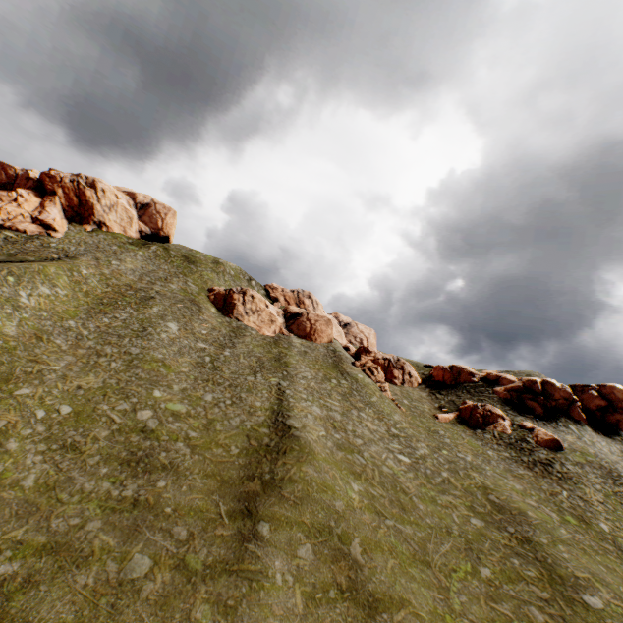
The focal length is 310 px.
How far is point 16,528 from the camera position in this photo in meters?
16.1

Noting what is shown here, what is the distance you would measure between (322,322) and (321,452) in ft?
110

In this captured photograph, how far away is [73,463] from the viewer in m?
20.6

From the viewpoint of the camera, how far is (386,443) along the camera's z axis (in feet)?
110

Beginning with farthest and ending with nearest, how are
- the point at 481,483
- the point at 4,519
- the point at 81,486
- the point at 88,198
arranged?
the point at 88,198 → the point at 481,483 → the point at 81,486 → the point at 4,519

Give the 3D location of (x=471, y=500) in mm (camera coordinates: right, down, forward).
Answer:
(14146, 16806, 27799)

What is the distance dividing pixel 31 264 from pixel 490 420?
203 ft

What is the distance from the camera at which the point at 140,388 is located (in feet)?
97.1

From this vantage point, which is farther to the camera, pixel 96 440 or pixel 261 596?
pixel 96 440

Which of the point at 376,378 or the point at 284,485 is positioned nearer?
the point at 284,485

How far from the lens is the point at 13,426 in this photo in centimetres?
2156

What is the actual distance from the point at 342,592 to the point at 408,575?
4.69m

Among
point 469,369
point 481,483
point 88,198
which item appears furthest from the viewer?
point 88,198

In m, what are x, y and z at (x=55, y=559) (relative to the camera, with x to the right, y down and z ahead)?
(-12.37, 12.03, 15.11)

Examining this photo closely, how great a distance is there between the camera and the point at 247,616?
1425 centimetres

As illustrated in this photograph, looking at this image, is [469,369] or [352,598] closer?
[352,598]

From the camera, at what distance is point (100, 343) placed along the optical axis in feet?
111

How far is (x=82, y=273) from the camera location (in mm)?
44528

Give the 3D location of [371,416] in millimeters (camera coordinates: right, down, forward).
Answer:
(7324, 12744, 38019)

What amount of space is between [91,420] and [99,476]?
5926mm

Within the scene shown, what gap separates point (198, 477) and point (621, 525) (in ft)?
122

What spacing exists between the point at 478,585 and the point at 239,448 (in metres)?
18.3

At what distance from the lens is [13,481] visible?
18305mm
